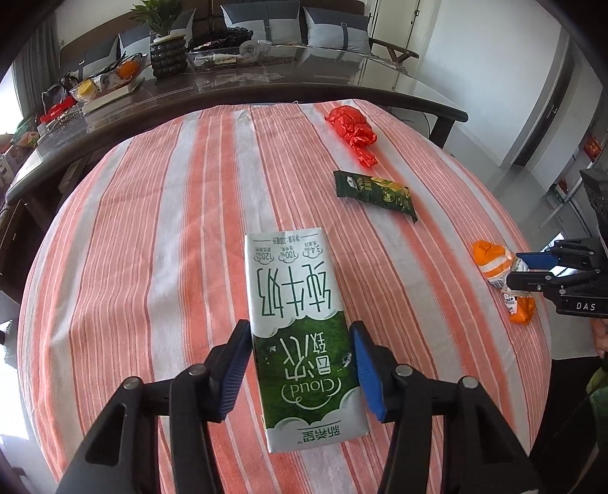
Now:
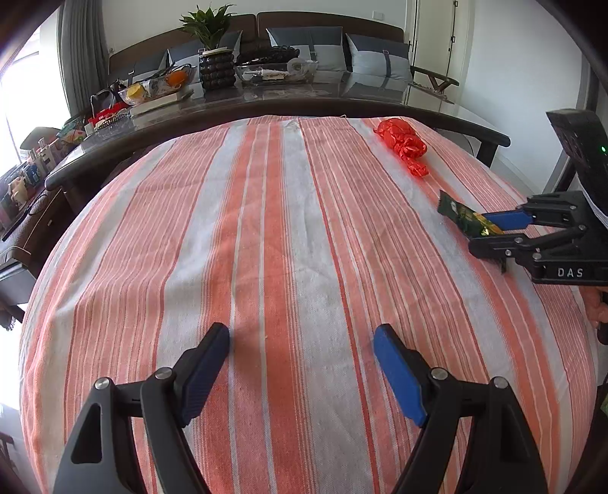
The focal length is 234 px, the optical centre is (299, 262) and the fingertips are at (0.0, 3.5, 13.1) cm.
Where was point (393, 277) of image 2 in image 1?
[341, 273]
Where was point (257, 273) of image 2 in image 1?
[224, 280]
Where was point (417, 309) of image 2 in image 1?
[363, 301]
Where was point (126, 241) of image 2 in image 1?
[100, 259]
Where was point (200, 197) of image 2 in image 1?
[162, 207]
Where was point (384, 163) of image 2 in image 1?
[334, 154]
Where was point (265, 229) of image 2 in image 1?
[226, 236]
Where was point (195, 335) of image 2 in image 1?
[180, 341]
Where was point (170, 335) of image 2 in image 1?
[160, 344]
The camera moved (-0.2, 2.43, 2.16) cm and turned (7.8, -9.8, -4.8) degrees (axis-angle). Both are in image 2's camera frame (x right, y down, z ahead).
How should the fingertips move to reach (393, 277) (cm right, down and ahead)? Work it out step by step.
Same point in image 1: (341, 273)
Lens distortion: small
With the camera's turn undone = (341, 273) rotated by (-7.8, 9.8, 4.8) degrees = (383, 312)
Parallax in y = 312 − 277 = 35 px
Pixels from centre = 312 − 262 = 50 px
Depth = (focal length × move down − pixels from centre × move ahead) ÷ parallax = (234 × 2.43 − 50 × 2.16) ÷ 35 = (568.62 − 108) ÷ 35 = 460.62 ÷ 35 = 13.2 cm
Right of the camera ≈ 5.6 cm
Down from the camera ≈ 0.9 cm
From the fingertips = (right, down, depth) − fingertips = (5.6, 0.9, 13.2) − (0.0, 3.5, 13.1) = (5.6, -2.6, 0.1) cm
Between the fingers? no
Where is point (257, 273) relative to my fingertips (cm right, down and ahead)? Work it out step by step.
Same point in image 1: (224, 280)
Lens distortion: small
With the camera's turn undone = (224, 280) rotated by (-7.8, 9.8, 4.8) degrees = (263, 307)
Parallax in y = 307 − 273 = 34 px
Pixels from centre = 307 − 262 = 45 px
Depth = (focal length × move down − pixels from centre × move ahead) ÷ parallax = (234 × 2.43 − 45 × 2.16) ÷ 34 = (568.62 − 97.2) ÷ 34 = 471.42 ÷ 34 = 13.9 cm
Right of the camera = (x − centre x) × depth ÷ focal length = (257 − 299) × 13.9 ÷ 234 = -2.5 cm
Down from the camera = (y − centre y) × depth ÷ focal length = (273 − 262) × 13.9 ÷ 234 = 0.7 cm
From the fingertips = (right, down, depth) − fingertips = (-2.5, 0.7, 13.9) − (0.0, 3.5, 13.1) = (-2.5, -2.8, 0.8) cm
Between the fingers? no
